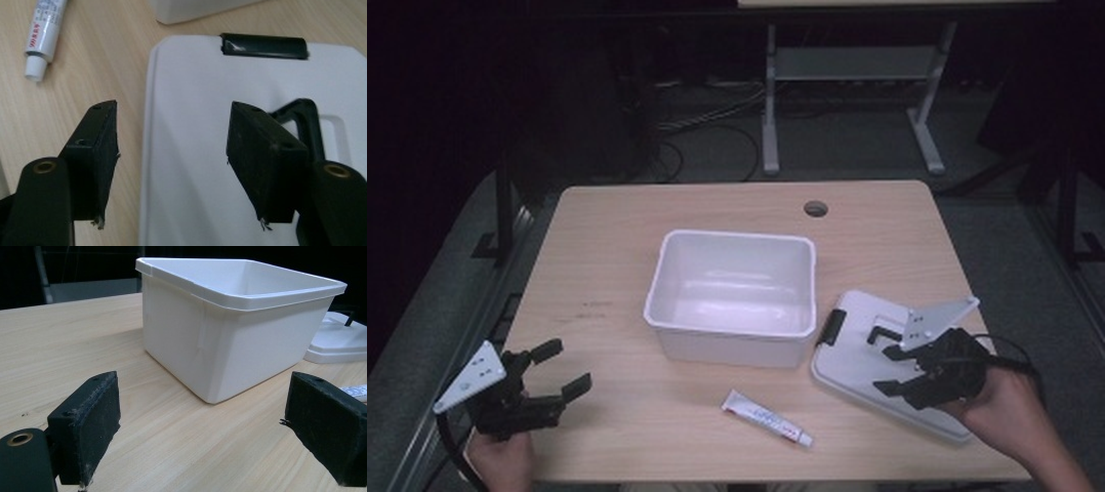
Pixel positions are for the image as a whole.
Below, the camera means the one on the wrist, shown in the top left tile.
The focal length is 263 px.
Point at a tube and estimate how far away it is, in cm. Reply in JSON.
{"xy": [51, 13], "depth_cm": 21.6}
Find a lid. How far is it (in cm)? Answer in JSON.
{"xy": [199, 124], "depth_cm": 18.6}
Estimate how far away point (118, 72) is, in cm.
22.4
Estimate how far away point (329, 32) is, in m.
0.25
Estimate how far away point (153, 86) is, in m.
0.19
